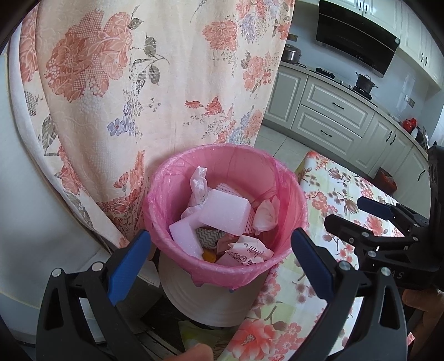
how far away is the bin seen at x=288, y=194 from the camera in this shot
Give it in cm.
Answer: about 27.7 cm
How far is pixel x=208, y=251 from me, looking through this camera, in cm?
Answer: about 31.4 cm
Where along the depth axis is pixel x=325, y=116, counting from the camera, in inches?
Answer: about 53.8 in
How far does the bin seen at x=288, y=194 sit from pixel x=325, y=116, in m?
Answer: about 1.571 m
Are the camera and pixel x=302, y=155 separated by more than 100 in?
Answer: no
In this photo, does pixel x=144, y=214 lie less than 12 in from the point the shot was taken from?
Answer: yes
